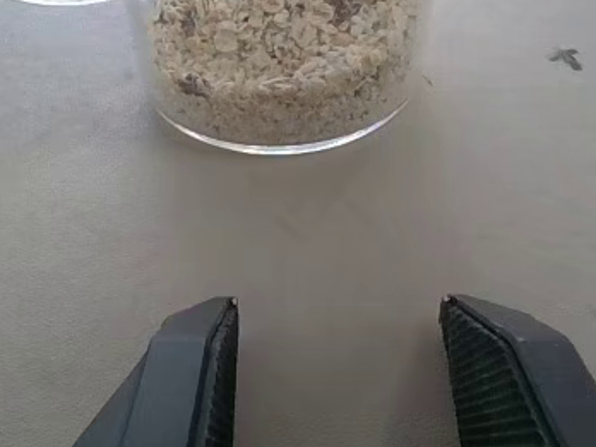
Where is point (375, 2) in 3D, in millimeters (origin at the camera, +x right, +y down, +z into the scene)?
(15, -42, 132)

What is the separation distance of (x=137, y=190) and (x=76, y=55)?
5.2 centimetres

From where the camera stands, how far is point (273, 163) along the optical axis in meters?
0.145

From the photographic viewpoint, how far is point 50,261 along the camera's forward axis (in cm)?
12.7

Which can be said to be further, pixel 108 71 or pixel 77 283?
pixel 108 71

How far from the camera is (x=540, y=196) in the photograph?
13.4 cm

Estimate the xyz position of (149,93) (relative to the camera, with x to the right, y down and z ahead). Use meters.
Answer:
(-0.033, -0.029, 0.152)

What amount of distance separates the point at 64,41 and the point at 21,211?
5.8cm

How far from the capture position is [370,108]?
0.143 m

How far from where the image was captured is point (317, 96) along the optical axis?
13.5 cm

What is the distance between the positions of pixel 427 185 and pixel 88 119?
0.078m

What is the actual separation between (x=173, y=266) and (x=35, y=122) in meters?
0.056

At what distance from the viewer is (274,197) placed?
5.43 inches

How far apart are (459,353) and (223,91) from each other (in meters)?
0.069

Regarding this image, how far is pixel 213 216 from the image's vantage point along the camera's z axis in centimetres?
13.5

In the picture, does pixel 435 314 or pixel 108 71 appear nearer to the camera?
pixel 435 314

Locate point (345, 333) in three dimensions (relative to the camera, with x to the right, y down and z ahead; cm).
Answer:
(0.8, 1.9, 11.3)

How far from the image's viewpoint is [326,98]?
0.136m

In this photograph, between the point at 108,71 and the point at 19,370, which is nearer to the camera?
the point at 19,370

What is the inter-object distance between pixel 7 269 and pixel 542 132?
0.113 meters

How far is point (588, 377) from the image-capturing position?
73mm
